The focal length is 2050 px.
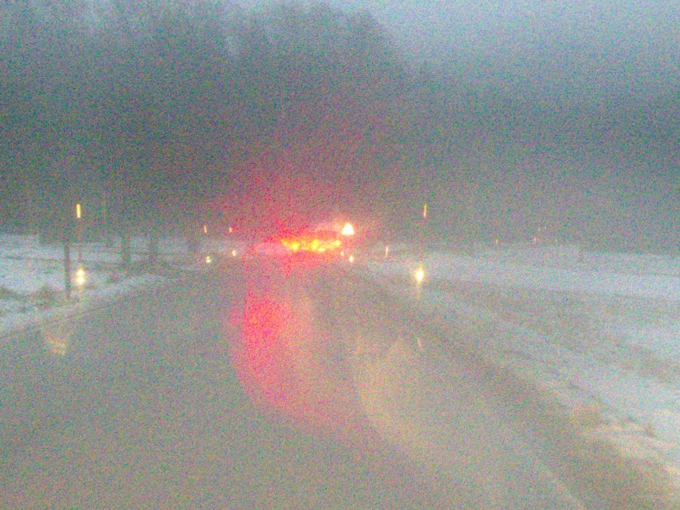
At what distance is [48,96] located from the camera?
53.7 metres

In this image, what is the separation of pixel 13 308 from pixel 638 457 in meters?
33.8

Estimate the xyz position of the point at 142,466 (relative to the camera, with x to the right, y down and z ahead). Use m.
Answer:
(-1.30, 1.38, 13.46)

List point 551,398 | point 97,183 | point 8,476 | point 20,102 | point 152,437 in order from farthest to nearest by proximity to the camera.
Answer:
point 20,102, point 97,183, point 551,398, point 152,437, point 8,476

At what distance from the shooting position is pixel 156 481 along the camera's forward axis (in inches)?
502

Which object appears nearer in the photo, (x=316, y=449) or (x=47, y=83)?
(x=316, y=449)

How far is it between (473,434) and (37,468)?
12.2 ft

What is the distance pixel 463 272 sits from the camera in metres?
48.4

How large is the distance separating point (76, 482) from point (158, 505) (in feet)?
4.44

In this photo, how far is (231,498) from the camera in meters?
12.1

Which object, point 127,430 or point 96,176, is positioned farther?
point 96,176

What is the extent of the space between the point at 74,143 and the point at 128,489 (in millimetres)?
44089

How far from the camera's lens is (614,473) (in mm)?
13245

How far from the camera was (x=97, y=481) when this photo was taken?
13011 millimetres

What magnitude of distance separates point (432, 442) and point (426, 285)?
3332 centimetres

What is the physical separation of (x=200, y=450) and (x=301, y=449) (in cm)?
79

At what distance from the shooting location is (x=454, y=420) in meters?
17.2

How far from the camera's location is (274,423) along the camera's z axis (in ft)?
55.0

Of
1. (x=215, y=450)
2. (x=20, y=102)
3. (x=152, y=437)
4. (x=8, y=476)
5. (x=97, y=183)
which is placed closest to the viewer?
(x=8, y=476)

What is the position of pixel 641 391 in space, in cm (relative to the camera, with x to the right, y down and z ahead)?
(325, 147, 2211)

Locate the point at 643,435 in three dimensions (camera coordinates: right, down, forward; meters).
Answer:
(2.38, 1.40, 16.02)

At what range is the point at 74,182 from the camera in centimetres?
5399

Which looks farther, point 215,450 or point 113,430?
point 113,430
